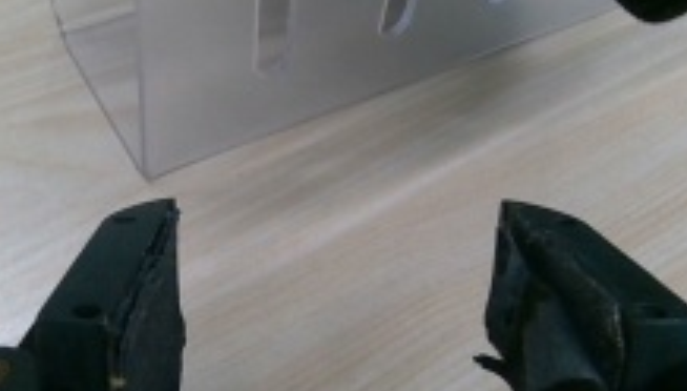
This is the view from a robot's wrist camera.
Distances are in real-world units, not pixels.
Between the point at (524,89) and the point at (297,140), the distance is 84 millimeters.
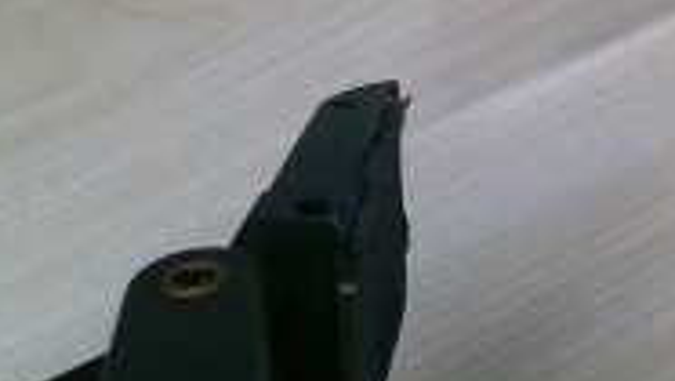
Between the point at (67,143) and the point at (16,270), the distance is 26 millimeters.
